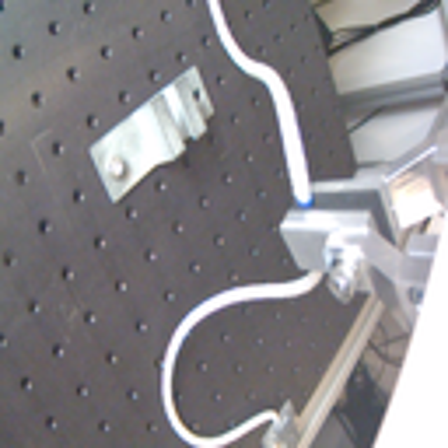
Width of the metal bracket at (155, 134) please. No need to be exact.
approximately 34 mm
